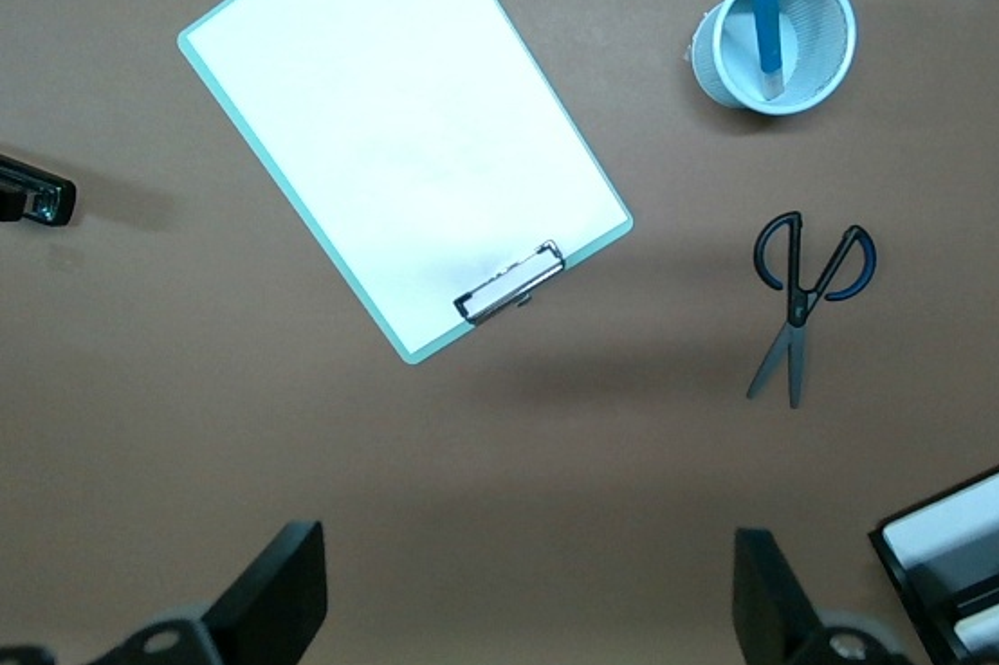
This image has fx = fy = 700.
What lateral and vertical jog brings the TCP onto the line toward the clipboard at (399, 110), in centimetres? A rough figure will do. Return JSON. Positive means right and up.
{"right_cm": -13, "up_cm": 15}
